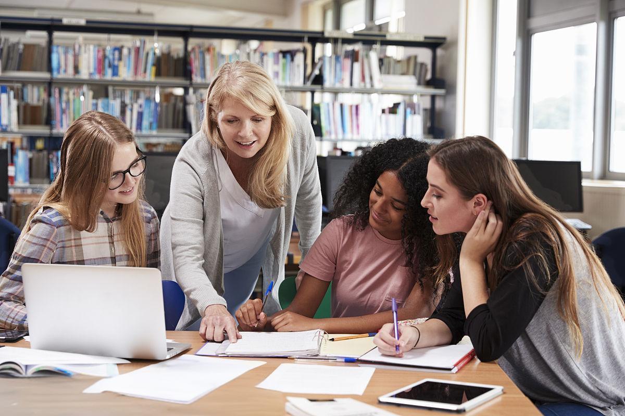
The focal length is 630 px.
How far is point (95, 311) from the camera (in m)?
1.29
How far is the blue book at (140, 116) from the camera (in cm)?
543.0
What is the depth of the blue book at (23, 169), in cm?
526.6
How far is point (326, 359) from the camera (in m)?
1.39
